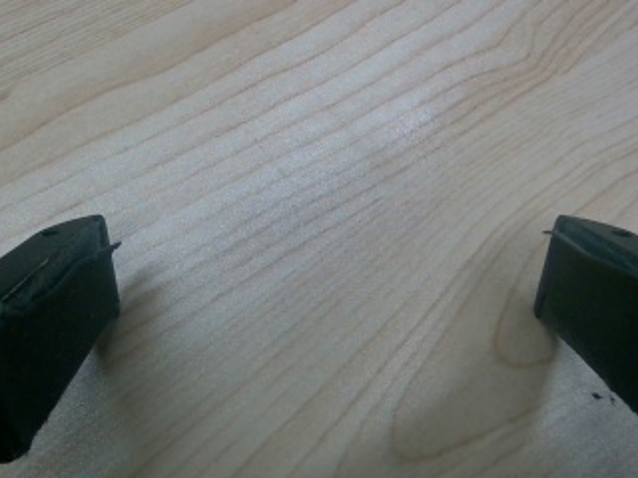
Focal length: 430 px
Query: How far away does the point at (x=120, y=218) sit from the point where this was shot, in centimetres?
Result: The z-distance from the camera to the point at (x=120, y=218) is 10.3 centimetres.
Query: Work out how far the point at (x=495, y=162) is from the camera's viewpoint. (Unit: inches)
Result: The z-distance from the camera to the point at (x=495, y=162) is 4.5 inches.
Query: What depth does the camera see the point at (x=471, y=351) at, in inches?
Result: The camera sees the point at (x=471, y=351) at a depth of 3.8 inches.
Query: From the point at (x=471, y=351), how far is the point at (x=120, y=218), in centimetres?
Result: The actual distance between the point at (x=471, y=351) and the point at (x=120, y=218) is close to 8.8 centimetres.
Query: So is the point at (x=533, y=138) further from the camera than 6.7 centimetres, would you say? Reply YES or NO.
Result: YES
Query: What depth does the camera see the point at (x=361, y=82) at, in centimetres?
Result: The depth of the point at (x=361, y=82) is 12.1 centimetres.
